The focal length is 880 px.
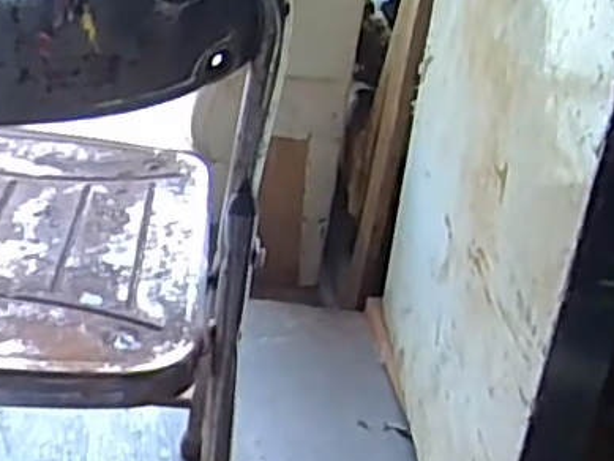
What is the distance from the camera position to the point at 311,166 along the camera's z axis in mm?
1554

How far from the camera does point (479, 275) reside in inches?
35.24

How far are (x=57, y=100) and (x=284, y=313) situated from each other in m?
0.945

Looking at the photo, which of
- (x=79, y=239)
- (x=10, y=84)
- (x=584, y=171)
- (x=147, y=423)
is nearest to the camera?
(x=10, y=84)

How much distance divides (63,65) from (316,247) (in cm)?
122.6

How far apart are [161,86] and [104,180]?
0.371m

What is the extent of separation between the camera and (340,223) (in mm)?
1617

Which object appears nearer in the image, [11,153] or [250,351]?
[11,153]

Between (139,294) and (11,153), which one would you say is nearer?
(139,294)

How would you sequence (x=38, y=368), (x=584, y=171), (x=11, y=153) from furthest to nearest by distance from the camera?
(x=11, y=153) → (x=584, y=171) → (x=38, y=368)

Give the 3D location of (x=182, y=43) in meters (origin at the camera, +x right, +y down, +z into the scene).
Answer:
(-0.067, -0.101, 0.464)

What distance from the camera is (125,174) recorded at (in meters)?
0.846

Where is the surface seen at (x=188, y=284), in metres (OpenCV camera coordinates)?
(-0.094, 0.042, 0.696)

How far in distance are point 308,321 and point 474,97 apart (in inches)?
21.21

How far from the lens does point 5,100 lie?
44.5 centimetres

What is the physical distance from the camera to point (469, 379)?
909 millimetres

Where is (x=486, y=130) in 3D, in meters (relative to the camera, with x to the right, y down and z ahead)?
(0.179, -0.101, 0.887)

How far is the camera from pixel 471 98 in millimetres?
960

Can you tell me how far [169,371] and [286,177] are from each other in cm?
93.5

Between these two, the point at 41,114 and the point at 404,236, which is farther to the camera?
the point at 404,236

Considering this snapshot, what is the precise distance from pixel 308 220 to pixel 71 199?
854mm

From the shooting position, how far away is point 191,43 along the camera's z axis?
0.469 meters

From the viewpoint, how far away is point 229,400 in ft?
2.111
